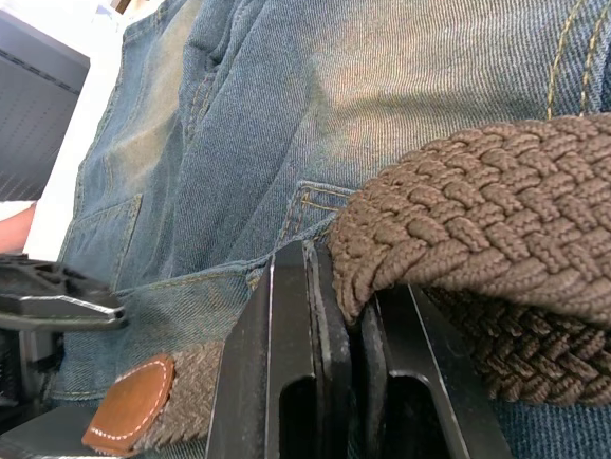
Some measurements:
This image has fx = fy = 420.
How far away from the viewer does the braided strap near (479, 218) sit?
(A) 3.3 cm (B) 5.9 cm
(B)
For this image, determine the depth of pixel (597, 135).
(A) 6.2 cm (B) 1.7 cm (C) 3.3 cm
(A)
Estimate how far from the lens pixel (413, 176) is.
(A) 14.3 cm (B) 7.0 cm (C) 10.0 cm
(B)
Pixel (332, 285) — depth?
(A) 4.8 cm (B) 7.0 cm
(B)
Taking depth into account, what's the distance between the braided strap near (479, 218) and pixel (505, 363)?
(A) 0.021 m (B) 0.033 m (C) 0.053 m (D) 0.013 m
(B)
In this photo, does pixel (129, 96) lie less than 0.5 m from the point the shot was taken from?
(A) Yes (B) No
(A)
